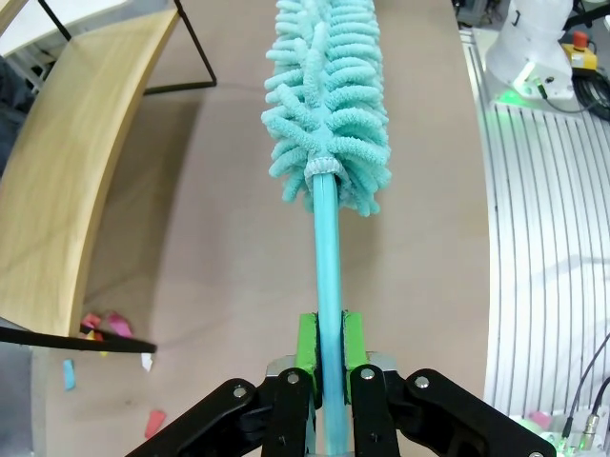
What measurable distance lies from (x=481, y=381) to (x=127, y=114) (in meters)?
0.475

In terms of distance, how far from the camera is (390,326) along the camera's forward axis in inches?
14.41

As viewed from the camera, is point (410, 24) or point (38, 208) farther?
point (410, 24)

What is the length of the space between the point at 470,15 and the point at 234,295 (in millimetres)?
2100

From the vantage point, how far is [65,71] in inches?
13.55

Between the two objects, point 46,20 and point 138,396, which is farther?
point 46,20

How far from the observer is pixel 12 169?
0.305 meters

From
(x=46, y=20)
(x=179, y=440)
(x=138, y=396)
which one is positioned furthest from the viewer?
(x=46, y=20)

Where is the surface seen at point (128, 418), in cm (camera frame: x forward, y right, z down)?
(35.9, -23.2, 23.7)

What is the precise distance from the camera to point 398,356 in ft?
1.163

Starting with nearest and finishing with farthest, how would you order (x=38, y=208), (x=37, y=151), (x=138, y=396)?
1. (x=38, y=208)
2. (x=37, y=151)
3. (x=138, y=396)

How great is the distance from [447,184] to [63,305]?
1.442ft

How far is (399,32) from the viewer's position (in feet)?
1.635

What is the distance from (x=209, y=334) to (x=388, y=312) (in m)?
0.208

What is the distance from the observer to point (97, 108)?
308 mm

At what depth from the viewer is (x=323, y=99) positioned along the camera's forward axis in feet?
0.465

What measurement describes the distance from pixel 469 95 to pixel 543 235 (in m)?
0.278

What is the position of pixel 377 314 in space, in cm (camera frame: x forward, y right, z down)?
(37.1, 7.7, 8.9)

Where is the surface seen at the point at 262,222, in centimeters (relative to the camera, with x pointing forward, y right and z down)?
(42.0, -5.5, -1.5)

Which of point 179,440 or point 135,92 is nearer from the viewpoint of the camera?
point 179,440

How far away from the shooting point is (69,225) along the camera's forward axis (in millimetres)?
267

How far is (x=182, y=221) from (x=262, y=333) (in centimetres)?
18.1

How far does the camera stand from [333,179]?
0.139 metres
